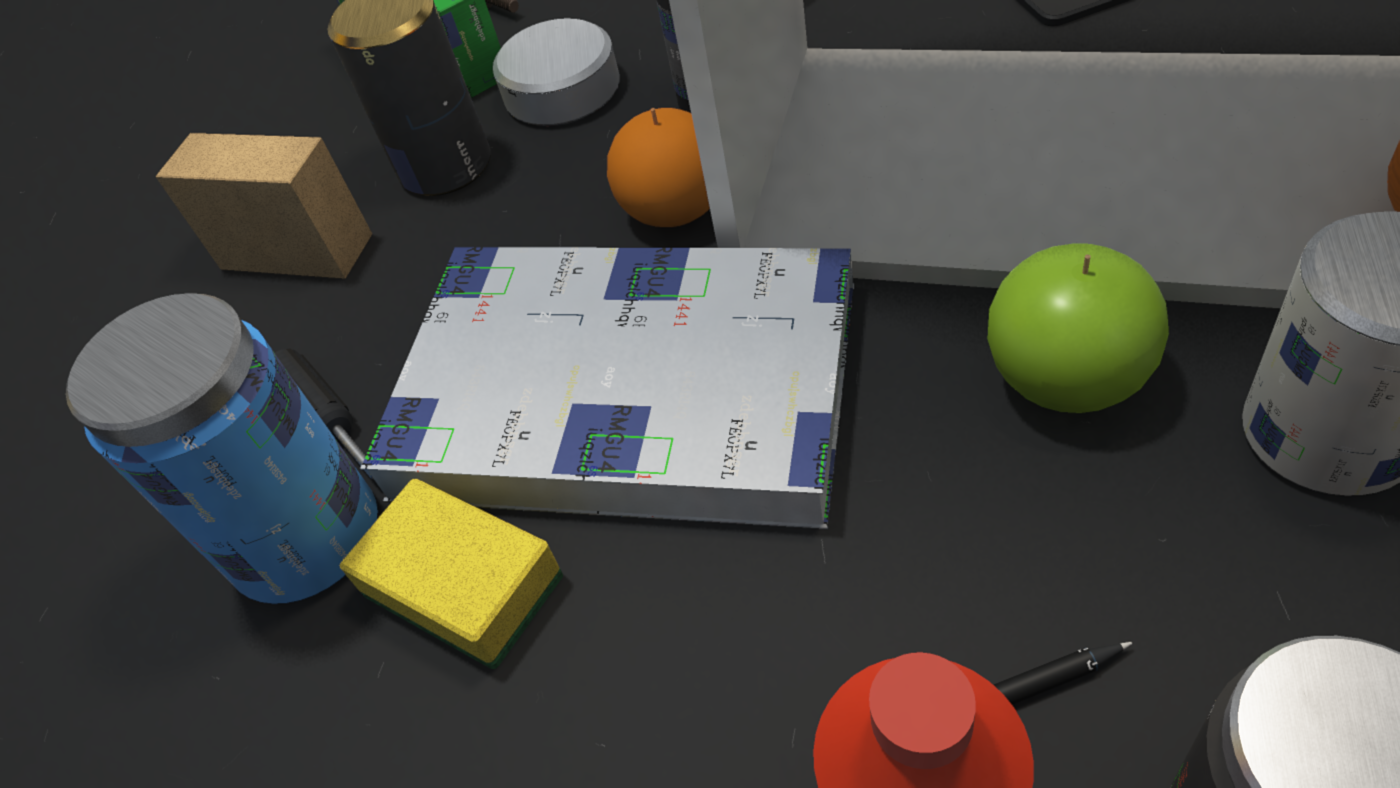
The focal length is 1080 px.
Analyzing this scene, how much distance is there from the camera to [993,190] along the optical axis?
0.62 metres

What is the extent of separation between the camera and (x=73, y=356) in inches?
26.78

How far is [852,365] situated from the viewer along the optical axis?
57.7 cm

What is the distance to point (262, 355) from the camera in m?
0.46

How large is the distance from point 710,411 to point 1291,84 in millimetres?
411

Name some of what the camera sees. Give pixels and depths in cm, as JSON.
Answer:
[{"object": "sponge", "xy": [454, 571], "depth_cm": 49.7}, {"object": "can", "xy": [556, 72], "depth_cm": 73.1}]

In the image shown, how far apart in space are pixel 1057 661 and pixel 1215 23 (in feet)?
1.57

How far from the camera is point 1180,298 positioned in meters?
0.57

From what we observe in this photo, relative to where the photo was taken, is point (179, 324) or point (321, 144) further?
point (321, 144)

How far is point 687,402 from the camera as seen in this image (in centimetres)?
53.8

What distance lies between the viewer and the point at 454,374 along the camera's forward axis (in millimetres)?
575

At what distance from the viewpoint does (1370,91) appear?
0.63m

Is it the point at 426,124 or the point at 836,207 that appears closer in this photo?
the point at 836,207

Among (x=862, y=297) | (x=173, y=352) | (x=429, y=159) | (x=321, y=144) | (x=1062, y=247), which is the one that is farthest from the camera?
(x=429, y=159)

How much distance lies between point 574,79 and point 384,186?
0.15 meters

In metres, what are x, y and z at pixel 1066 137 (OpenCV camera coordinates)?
(0.219, -0.153, 0.642)

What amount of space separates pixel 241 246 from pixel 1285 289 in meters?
0.61

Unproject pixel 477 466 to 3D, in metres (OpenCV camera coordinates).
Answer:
(-0.110, 0.036, 0.534)
